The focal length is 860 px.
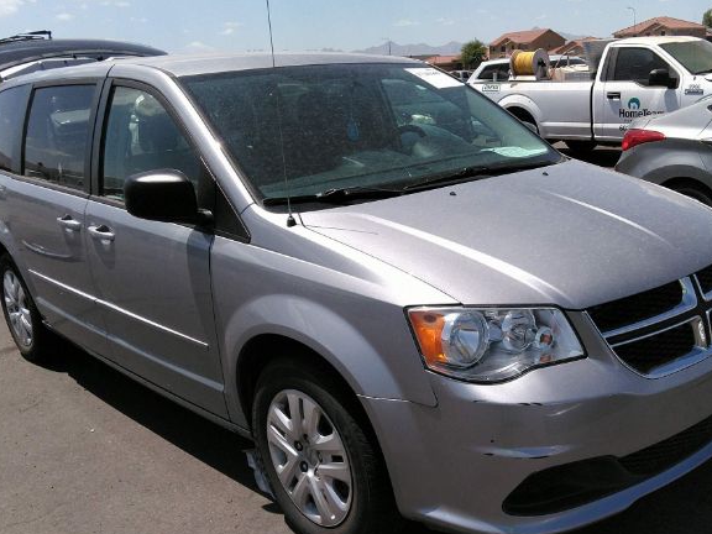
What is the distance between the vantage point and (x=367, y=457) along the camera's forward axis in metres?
2.84

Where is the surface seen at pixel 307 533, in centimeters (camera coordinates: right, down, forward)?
(-18, 100, 325)

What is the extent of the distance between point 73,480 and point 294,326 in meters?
1.78

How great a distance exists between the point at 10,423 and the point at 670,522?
3541 mm

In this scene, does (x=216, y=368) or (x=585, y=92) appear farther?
(x=585, y=92)

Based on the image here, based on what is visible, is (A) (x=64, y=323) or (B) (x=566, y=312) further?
(A) (x=64, y=323)

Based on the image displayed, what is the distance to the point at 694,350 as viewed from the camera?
2.86 meters

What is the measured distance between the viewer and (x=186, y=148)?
3.64 m

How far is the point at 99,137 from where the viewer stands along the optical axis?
4287 mm

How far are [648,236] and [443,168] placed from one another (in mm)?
994

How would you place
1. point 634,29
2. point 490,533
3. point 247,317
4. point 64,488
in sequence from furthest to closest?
point 634,29
point 64,488
point 247,317
point 490,533

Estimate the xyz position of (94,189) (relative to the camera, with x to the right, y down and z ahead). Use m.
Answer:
(-1.26, -0.37, 4.29)

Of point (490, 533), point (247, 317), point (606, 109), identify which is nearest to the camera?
point (490, 533)

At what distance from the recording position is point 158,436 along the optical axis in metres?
4.51

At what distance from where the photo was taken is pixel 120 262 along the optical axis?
13.2 feet

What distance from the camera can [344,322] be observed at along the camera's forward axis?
282 cm

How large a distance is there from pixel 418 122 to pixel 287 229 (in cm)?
120

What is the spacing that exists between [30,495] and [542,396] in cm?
261

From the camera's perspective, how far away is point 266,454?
11.1 ft

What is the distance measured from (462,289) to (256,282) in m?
0.86

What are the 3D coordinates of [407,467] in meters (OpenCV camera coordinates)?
(0.16, 0.64, 2.75)

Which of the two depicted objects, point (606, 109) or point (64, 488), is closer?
point (64, 488)

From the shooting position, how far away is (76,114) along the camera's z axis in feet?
15.0
